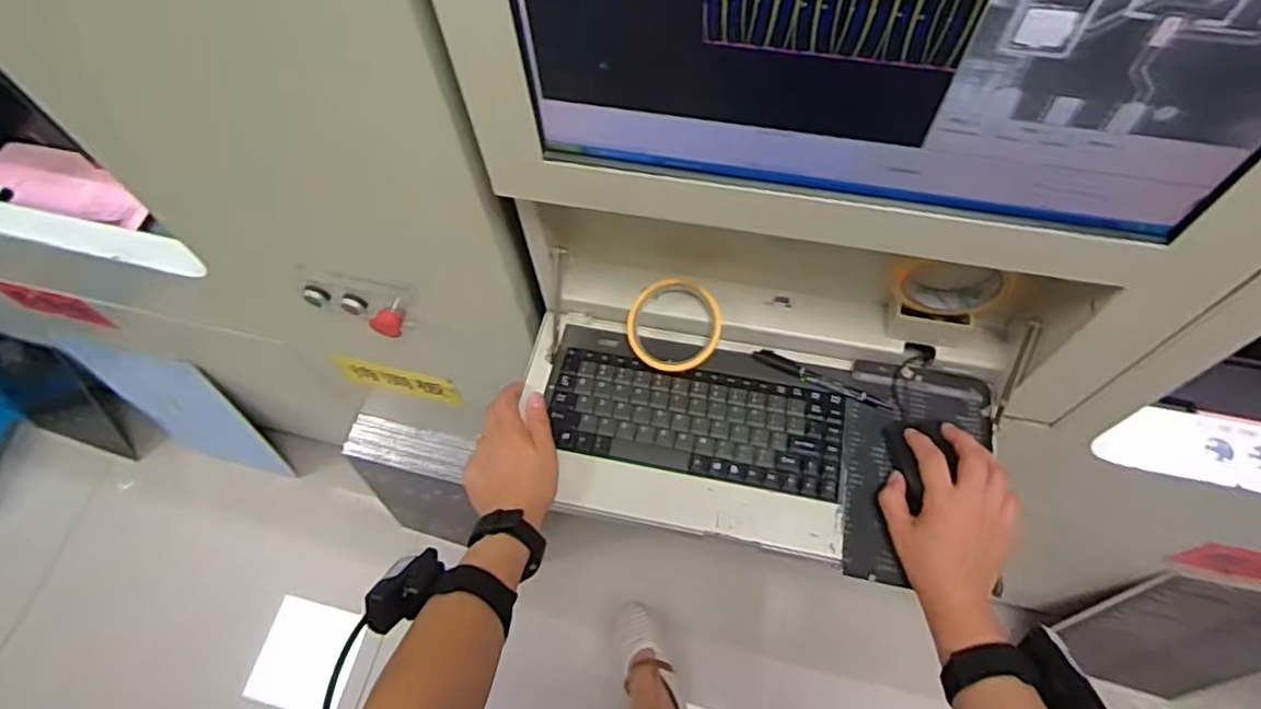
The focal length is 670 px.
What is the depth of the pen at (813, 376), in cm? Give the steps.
Edges: (754, 352), (892, 410)
Actual size parallel to the image plane ≈ 14.4 cm
Size in pixels = √((892 - 754)² + (410 - 352)²) = 150 px
Distance = focal length · actual size / size in pixels = 670 · 14.4 / 150 = 64.3 cm
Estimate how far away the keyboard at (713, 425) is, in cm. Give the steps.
Edges: (546, 385), (842, 442)
Actual size parallel to the image plane ≈ 28.8 cm
Size in pixels = √((842 - 546)² + (442 - 385)²) = 301 px
Distance = focal length · actual size / size in pixels = 670 · 28.8 / 301 = 64.1 cm
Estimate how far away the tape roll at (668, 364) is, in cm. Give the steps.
Edges: (625, 326), (722, 326)
Actual size parallel to the image plane ≈ 9.5 cm
Size in pixels = 722 - 625 = 97 px
Distance = focal length · actual size / size in pixels = 670 · 9.5 / 97 = 65.6 cm
